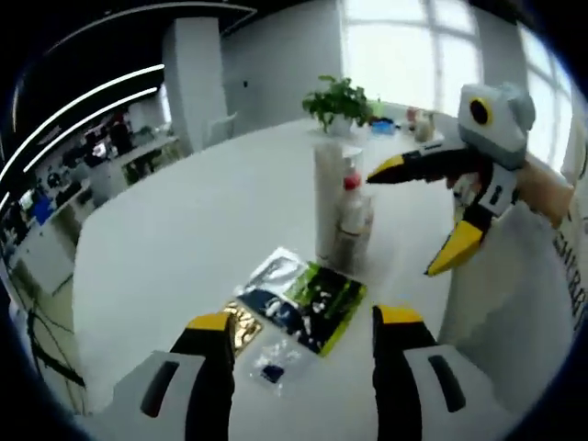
Could you tell me how far apart the spot at (305, 278) and the spot at (224, 258) really are?
Answer: It comes to 5.8 inches.
Tell me the distance from the camera to the spot at (370, 144).
Answer: 33.4 inches, roughly.
Depth of the spot at (298, 356) from the viewer?
Answer: About 7.4 inches from the camera.
Measure how far the spot at (203, 129) and the spot at (284, 235) are from each other.
Answer: It's about 109.7 inches.
From the camera, how far is the spot at (305, 278)?
Answer: 11.0 inches.
Could you estimate how much farther the spot at (224, 258) is from the camera than the spot at (374, 285)?
Answer: I'd say 2.4 inches.
